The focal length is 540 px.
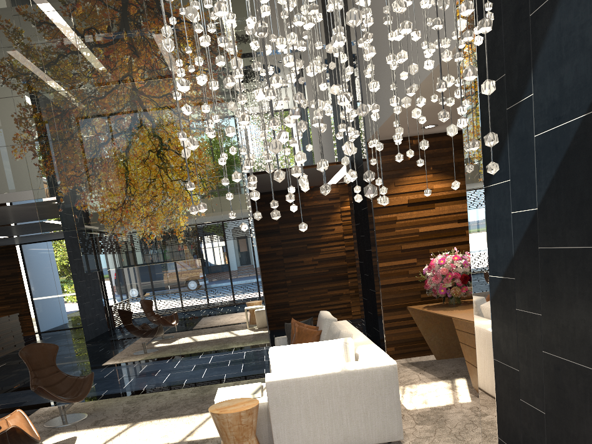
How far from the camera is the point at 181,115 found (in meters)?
7.42

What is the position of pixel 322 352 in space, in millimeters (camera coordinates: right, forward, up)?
(211, 4207, -1029)

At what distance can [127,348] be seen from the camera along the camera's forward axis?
8105mm

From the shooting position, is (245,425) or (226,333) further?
(226,333)

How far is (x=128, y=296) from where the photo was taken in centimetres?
815

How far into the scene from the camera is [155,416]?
18.4 feet

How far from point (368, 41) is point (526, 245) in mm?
1700

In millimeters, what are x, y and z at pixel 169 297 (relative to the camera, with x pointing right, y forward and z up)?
(-1925, 8185, -1129)

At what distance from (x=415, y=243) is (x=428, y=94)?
240 centimetres

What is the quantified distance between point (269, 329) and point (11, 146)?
586cm

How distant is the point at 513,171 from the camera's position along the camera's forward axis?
3151 millimetres

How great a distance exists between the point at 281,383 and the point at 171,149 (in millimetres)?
4298

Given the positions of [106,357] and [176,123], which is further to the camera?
[106,357]

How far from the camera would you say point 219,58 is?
2572mm

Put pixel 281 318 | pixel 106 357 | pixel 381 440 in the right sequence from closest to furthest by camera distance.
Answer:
1. pixel 381 440
2. pixel 106 357
3. pixel 281 318

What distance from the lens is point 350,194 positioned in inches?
339

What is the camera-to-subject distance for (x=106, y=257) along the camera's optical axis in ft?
23.8

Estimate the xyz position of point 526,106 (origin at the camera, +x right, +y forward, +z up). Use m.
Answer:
(1.18, 2.98, 0.57)

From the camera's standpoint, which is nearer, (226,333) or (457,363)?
(457,363)

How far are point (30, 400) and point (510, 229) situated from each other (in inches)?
271

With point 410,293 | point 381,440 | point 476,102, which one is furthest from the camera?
point 410,293

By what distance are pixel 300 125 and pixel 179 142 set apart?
582 centimetres

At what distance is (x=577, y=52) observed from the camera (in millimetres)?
2530
